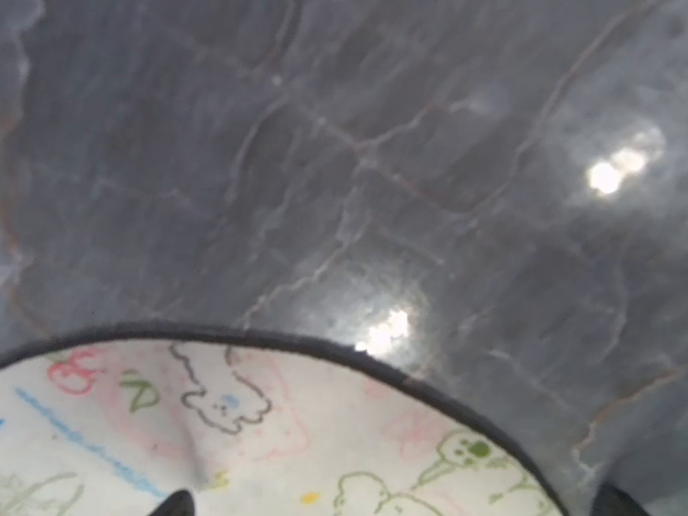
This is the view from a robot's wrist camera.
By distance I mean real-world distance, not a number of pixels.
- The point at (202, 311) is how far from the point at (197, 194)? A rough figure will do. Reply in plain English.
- The distance is about 2 centimeters.
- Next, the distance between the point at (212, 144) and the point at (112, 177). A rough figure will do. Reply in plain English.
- Close to 2 centimeters.
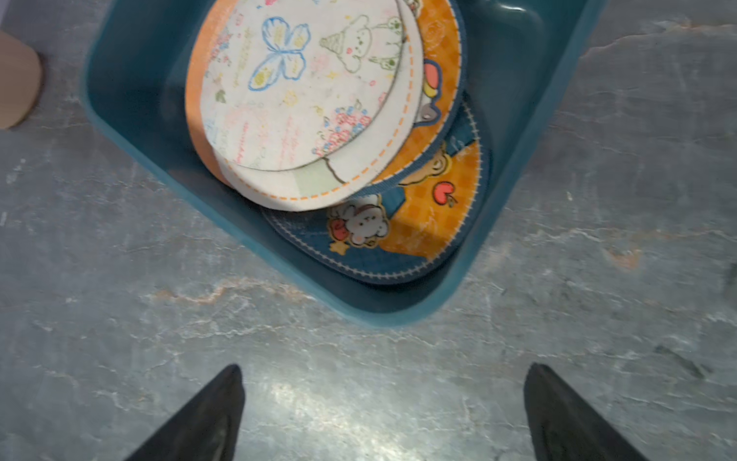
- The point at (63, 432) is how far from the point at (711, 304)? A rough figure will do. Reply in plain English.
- The distance is about 55 centimeters.
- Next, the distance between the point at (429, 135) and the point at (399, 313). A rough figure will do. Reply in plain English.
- Close to 11 centimeters.
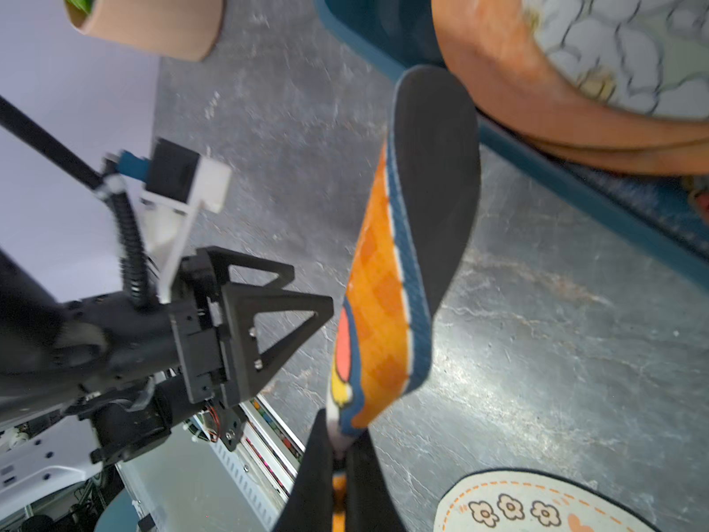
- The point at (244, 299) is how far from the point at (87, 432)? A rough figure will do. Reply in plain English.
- The distance is about 31 centimeters.
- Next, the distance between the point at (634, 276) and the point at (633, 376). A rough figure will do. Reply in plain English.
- Close to 6 centimeters.
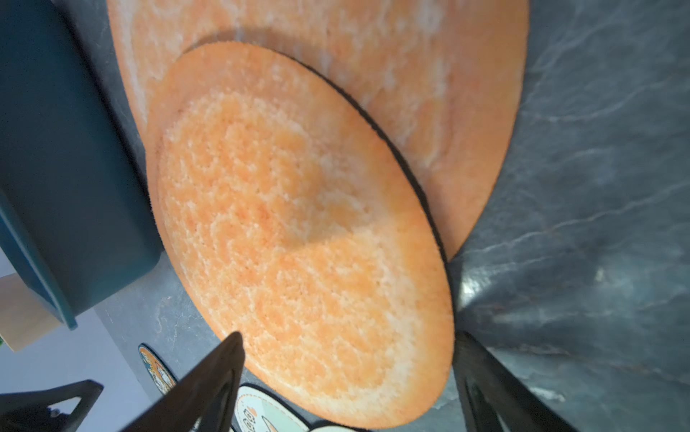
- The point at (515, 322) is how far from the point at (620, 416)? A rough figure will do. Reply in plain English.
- The distance is about 4 centimeters.
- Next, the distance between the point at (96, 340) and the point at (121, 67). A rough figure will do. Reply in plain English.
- Close to 77 centimeters.
